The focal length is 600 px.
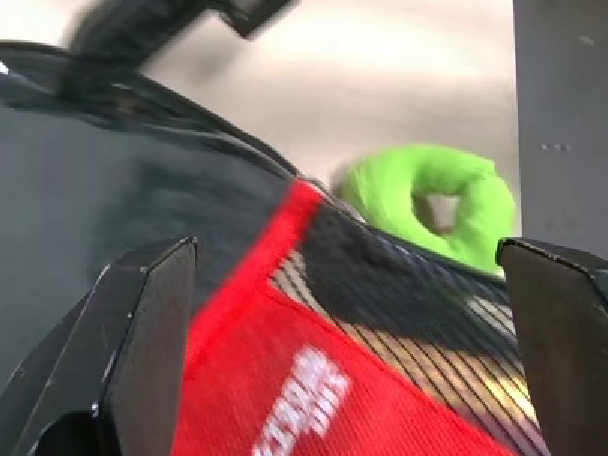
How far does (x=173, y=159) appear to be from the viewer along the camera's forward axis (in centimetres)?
23.3

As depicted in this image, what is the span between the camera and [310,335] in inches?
7.36

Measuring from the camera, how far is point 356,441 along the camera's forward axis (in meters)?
0.16

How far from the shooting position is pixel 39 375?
64 mm

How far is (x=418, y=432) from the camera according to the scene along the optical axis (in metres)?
0.16

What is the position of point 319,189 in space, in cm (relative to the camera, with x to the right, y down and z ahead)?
(0.6, -1.6, 24.4)

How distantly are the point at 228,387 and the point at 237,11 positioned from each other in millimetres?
141

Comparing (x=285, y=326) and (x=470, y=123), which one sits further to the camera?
(x=470, y=123)

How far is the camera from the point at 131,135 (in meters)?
0.24

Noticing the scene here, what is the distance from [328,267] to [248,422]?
2.45 inches

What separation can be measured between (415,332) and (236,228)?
7.4 centimetres

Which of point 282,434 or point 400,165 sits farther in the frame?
point 400,165

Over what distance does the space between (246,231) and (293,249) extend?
1.9 centimetres

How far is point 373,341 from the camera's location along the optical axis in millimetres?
188

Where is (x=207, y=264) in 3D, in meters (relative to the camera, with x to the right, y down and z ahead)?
(-0.033, 0.013, 0.207)

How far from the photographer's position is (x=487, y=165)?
0.25 meters

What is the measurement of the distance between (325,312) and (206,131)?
96mm

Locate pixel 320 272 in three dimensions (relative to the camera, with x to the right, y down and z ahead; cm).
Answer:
(0.6, 1.5, 20.7)

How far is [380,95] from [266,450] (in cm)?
20.3

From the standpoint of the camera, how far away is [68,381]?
0.205 ft

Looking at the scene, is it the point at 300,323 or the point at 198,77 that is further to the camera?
the point at 198,77
